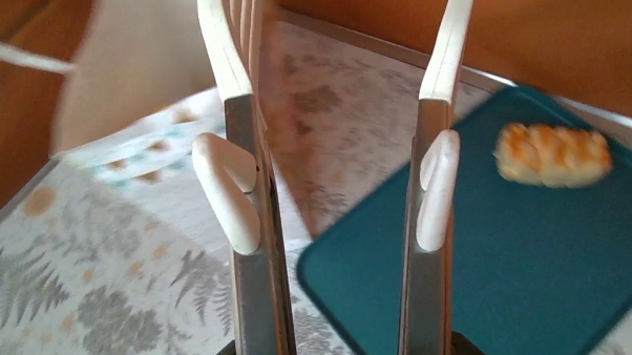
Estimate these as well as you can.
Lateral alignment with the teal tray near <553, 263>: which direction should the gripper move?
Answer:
right
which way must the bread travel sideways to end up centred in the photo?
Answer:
left
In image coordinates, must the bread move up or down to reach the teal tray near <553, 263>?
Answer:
down
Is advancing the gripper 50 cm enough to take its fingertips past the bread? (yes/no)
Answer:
yes
